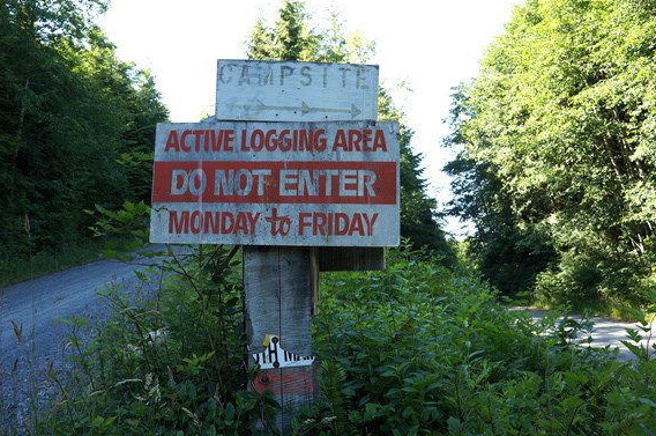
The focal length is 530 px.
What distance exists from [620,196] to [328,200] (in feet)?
63.4

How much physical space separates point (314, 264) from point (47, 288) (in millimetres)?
11646

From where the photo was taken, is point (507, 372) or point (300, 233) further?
point (507, 372)

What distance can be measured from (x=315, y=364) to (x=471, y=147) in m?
26.6

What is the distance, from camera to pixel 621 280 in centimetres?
1852

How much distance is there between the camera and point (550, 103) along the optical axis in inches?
766

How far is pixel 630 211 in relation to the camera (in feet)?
58.2

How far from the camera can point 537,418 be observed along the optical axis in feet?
7.48

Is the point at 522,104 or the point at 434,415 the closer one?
the point at 434,415

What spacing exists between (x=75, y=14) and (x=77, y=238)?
8936 millimetres

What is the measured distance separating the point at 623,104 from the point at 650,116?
8.30 feet

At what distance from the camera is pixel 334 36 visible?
3502 centimetres

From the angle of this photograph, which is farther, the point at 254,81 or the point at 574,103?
the point at 574,103

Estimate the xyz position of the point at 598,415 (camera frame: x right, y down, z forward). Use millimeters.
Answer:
(1170, 853, 2287)

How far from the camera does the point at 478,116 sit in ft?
89.0

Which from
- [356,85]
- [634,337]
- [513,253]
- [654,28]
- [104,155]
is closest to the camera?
[634,337]

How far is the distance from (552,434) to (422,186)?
35024 mm

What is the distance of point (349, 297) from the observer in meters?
5.47

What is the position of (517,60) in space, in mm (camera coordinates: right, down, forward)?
(8404, -6950, 23342)

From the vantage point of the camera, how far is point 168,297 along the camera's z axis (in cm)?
409

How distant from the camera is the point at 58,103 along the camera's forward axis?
767 inches

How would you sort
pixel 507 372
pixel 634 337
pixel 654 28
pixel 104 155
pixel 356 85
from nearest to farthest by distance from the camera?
pixel 634 337 → pixel 356 85 → pixel 507 372 → pixel 654 28 → pixel 104 155

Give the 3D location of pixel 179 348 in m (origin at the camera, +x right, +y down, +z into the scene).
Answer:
(-0.91, 0.80, 3.23)
